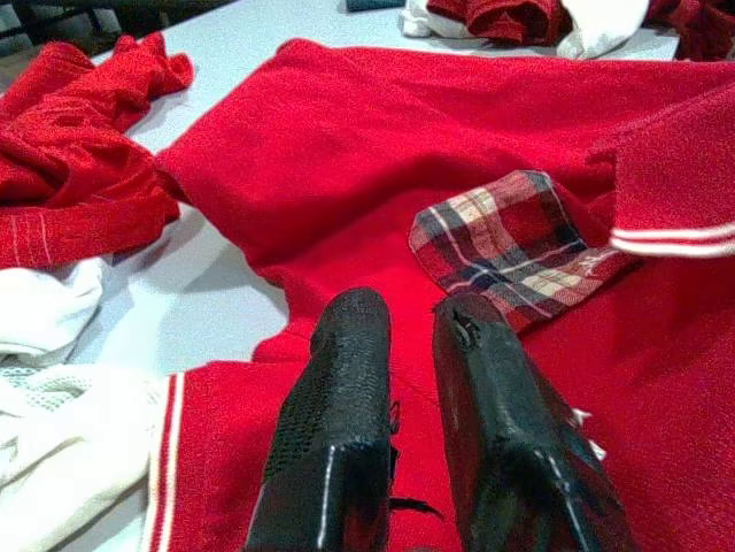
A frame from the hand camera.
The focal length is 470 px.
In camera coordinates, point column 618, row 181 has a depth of 14cm.
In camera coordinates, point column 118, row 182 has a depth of 28cm.
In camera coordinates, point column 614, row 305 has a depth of 19cm.
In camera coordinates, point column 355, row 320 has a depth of 8cm.
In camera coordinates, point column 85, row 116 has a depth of 37cm.
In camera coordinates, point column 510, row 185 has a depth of 23cm.
